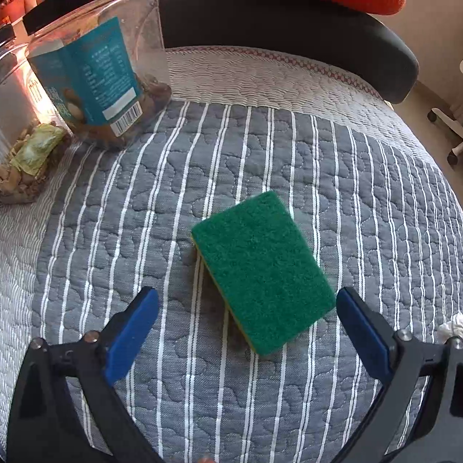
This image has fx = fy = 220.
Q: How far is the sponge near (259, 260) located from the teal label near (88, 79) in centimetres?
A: 16.2
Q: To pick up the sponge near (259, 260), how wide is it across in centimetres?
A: 5.8
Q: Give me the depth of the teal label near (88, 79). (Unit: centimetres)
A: 9.1
